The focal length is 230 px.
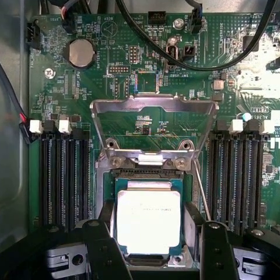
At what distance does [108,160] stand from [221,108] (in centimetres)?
9.0

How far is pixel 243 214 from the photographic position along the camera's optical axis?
6.69 inches

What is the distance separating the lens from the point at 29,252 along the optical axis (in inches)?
3.24

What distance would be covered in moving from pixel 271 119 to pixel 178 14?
0.334ft

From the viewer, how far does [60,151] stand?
0.553 feet

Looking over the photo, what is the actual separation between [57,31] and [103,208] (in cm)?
13.4

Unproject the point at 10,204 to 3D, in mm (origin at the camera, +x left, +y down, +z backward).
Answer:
(89, 45, -153)

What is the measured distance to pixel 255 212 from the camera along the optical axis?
170 mm

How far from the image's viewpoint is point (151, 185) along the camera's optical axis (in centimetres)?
14.7

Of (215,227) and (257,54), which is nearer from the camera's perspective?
(215,227)

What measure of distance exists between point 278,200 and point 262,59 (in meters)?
0.103

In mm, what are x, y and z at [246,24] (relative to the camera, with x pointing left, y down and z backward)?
(-76, -83, -168)

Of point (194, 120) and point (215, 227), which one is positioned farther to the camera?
point (194, 120)

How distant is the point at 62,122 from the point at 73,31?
0.071m

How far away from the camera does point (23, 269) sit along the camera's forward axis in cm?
7.7

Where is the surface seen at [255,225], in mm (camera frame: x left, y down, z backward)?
(-85, 62, -170)

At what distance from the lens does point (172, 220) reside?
13.6cm

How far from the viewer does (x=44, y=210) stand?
0.560 feet

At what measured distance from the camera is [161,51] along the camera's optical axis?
0.480ft

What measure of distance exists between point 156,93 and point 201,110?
0.064 meters
